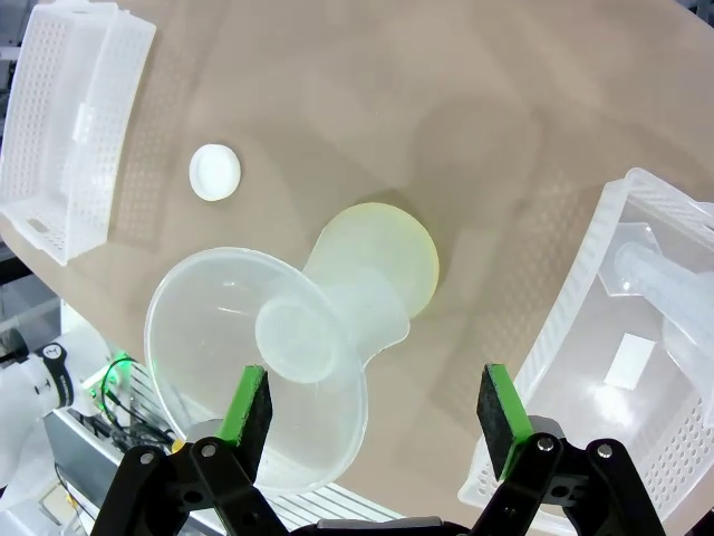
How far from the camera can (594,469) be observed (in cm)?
8.0

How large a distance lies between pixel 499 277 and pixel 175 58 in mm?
382

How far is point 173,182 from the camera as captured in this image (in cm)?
38.4

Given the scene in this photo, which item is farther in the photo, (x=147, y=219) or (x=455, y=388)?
(x=147, y=219)

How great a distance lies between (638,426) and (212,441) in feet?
1.286

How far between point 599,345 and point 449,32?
29.1 cm

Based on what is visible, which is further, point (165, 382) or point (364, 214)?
point (364, 214)

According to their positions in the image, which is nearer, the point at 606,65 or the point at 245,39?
the point at 606,65

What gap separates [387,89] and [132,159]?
29.3 centimetres

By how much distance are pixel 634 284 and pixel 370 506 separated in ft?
1.741

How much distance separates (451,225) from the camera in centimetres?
31.9

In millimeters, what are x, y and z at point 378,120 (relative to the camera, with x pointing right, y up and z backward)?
(17, 125, -313)

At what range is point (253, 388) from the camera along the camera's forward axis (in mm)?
122

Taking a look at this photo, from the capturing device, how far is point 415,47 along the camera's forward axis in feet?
0.951

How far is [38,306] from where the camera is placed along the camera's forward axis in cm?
190.2

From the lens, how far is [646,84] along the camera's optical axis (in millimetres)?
242

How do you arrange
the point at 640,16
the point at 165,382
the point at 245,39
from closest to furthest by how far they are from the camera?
the point at 165,382, the point at 640,16, the point at 245,39

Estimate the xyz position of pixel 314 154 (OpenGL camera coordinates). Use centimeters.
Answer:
(-3.8, 10.2, -33.6)

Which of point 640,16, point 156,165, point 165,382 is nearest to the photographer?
point 165,382

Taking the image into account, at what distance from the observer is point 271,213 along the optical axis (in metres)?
0.361

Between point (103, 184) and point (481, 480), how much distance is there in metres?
0.491

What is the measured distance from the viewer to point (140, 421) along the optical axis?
715 mm

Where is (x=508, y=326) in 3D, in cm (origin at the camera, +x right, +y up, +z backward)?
(12.7, -4.5, -32.5)
